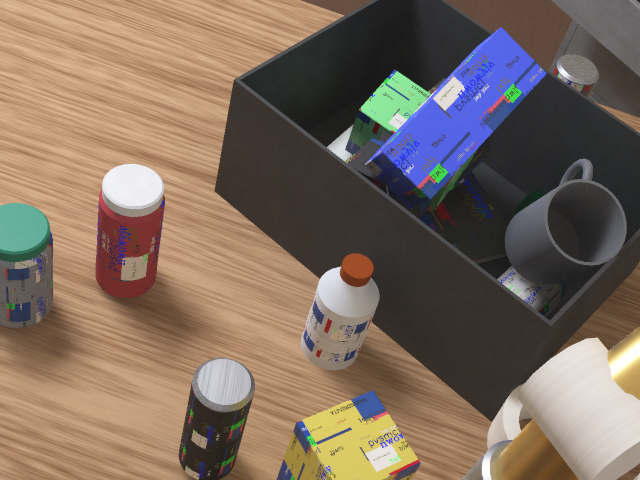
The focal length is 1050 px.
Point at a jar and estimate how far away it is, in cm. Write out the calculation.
Position in the image: (129, 230)
Edges: (97, 228), (160, 233)
Span in the image = √((160 - 97)² + (233 - 228)²) = 63 px
Real span ≈ 6.0 cm
Distance from the camera = focal length × real span / span in the image = 1050 × 6.0 / 63 = 100.0 cm
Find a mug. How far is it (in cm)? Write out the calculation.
Position in the image: (572, 227)
Edges: (521, 274), (612, 193)
Span in the image = √((612 - 521)² + (274 - 193)²) = 122 px
Real span ≈ 12.5 cm
Distance from the camera = focal length × real span / span in the image = 1050 × 12.5 / 122 = 107.6 cm
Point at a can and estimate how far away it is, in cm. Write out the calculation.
Position in the image: (215, 418)
Edges: (186, 413), (244, 425)
Span in the image = √((244 - 186)² + (425 - 413)²) = 59 px
Real span ≈ 5.0 cm
Distance from the camera = focal length × real span / span in the image = 1050 × 5.0 / 59 = 89.0 cm
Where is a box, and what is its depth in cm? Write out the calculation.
Position in the image: (456, 119)
Edges: (390, 189), (523, 50)
Span in the image = √((523 - 390)² + (189 - 50)²) = 192 px
Real span ≈ 19.4 cm
Distance from the camera = focal length × real span / span in the image = 1050 × 19.4 / 192 = 106.1 cm
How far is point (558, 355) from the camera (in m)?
0.533
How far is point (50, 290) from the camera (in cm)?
101.8
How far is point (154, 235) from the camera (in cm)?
101.2
